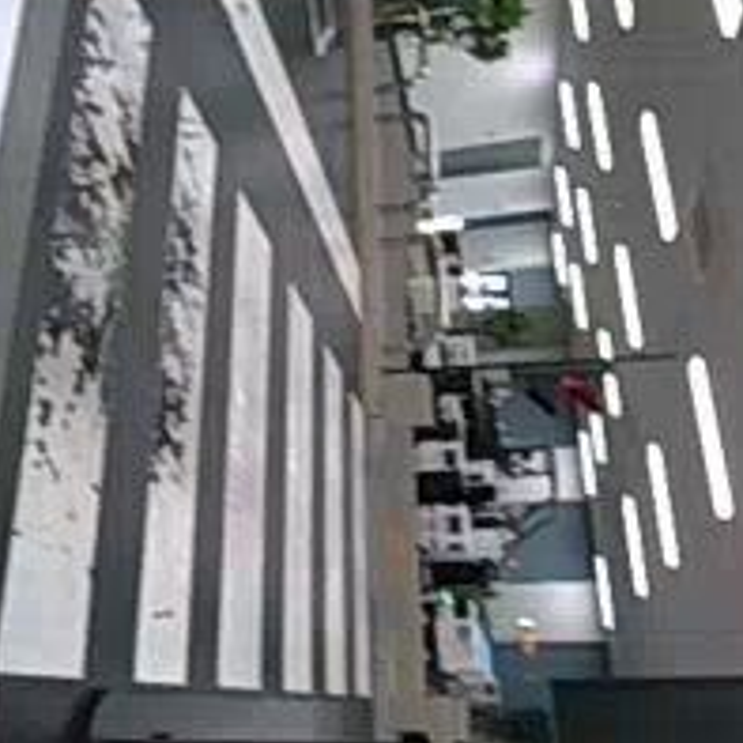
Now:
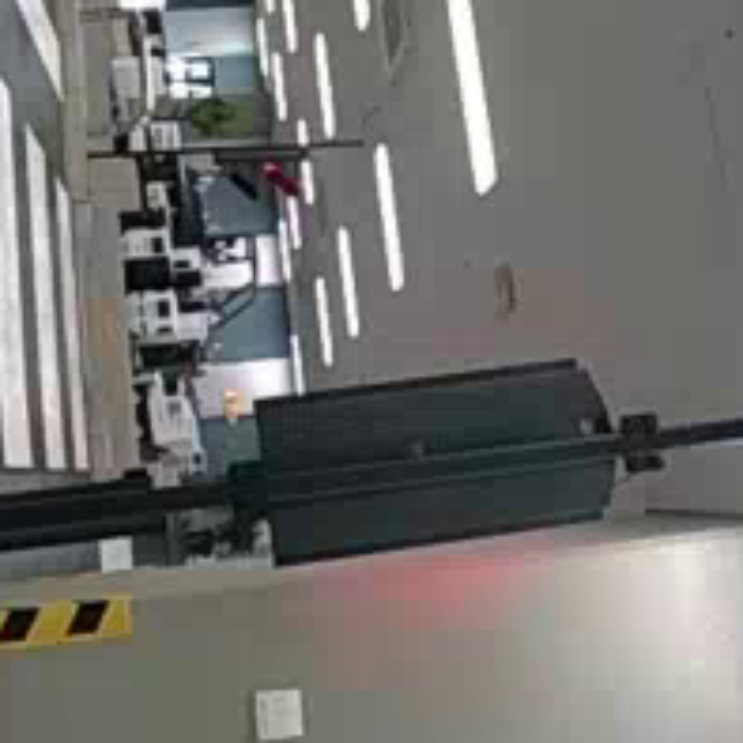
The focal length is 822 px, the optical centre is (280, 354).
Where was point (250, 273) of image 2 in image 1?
[549, 488]
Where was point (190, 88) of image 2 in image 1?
[485, 301]
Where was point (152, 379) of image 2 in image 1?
[441, 598]
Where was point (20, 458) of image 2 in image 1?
[300, 683]
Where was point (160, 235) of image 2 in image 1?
[453, 448]
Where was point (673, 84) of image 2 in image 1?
out of view
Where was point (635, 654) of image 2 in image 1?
out of view
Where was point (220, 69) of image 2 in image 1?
[516, 282]
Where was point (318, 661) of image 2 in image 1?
out of view
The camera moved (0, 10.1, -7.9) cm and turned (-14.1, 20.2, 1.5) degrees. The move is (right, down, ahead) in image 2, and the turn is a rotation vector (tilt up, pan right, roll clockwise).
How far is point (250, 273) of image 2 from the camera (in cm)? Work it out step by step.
Same point in image 1: (549, 488)
Lens distortion: small
Corrected for the turn = (549, 488) rotated by (14.1, -20.2, -1.5) degrees = (248, 278)
Shift in y = 278 - 273 = 5 px, too small to triangulate
Estimated depth ~ 1019.2 cm
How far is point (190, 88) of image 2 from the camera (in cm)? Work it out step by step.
Same point in image 1: (485, 301)
Lens distortion: small
Corrected for the turn = (485, 301) rotated by (14.1, -20.2, -1.5) degrees = (188, 90)
Shift in x = 188 - 190 = -2 px, too small to triangulate
Estimated depth ~ 1018.5 cm
